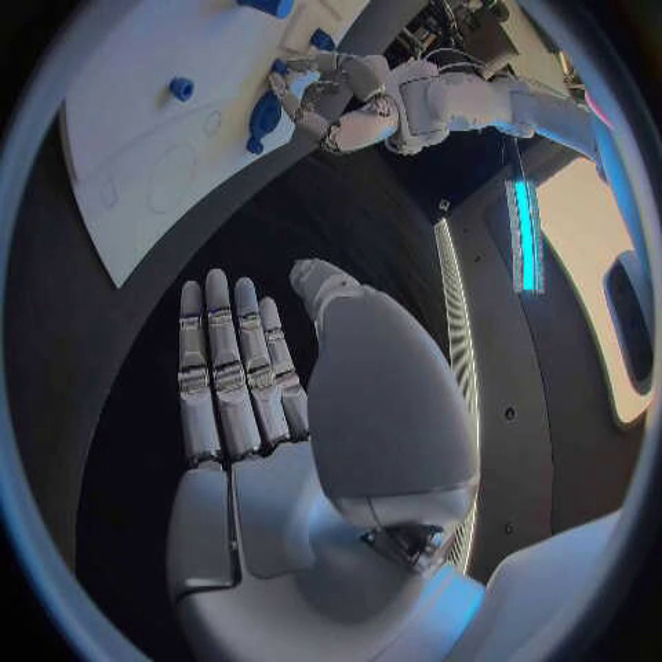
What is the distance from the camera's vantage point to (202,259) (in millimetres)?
276

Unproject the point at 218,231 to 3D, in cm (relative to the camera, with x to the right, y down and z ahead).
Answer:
(-21.0, -15.2, 30.3)

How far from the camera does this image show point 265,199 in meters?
0.392

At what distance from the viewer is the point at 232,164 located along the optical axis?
0.688 ft

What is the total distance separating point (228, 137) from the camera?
0.160m

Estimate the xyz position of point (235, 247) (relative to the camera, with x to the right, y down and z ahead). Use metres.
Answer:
(-0.181, -0.129, 0.325)

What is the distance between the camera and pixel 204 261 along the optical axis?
27.9 centimetres

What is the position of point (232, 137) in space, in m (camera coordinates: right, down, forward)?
(-0.119, -0.194, 0.167)

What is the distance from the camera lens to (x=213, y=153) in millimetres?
157

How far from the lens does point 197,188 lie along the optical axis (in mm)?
172

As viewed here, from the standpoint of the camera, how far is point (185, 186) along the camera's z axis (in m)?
0.149

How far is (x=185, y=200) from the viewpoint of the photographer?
164 mm
